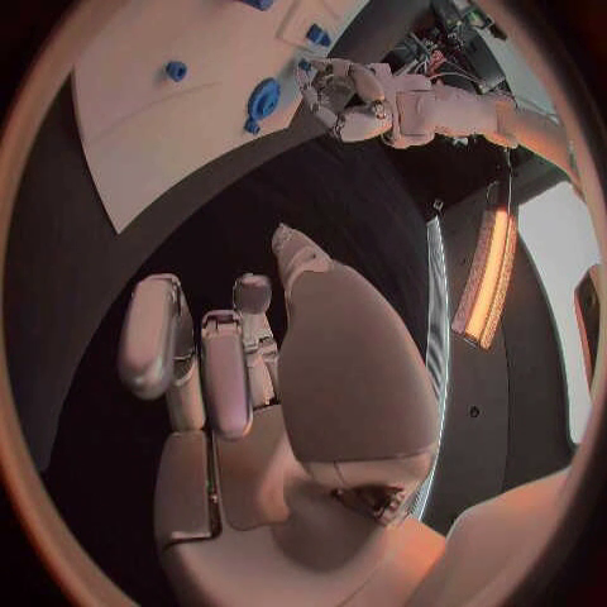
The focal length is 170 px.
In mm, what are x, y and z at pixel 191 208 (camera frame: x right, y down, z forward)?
(-199, -139, 257)

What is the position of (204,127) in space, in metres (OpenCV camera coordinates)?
(-0.120, -0.175, 0.149)

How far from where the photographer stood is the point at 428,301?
190.2 cm

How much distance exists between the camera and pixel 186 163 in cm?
16.9

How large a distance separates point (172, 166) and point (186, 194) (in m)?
0.08

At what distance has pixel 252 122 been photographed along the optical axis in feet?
0.67

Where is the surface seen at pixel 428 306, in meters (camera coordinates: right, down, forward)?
(1.734, 0.050, 1.919)

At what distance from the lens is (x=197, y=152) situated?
172 millimetres

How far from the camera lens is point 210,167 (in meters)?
0.23

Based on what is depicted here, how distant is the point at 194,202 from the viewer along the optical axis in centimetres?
25.6

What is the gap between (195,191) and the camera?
0.24 meters

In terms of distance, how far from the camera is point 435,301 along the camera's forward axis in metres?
1.88

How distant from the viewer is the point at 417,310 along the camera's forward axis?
64.15 inches
